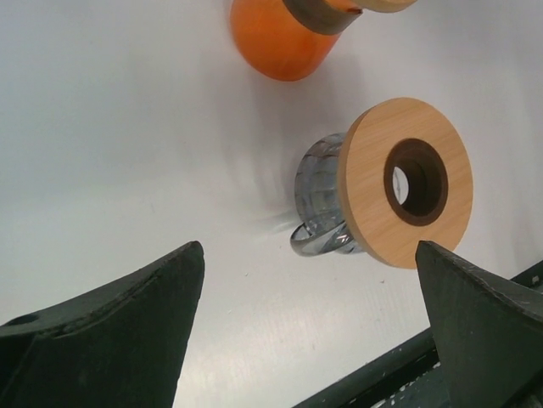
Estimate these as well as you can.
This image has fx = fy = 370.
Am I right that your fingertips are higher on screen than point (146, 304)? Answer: Yes.
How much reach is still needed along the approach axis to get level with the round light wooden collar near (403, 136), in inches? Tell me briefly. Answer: 4.5 inches forward.
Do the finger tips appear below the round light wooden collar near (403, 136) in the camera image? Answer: Yes.
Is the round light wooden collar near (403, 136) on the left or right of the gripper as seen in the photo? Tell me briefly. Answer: The round light wooden collar near (403, 136)? right.
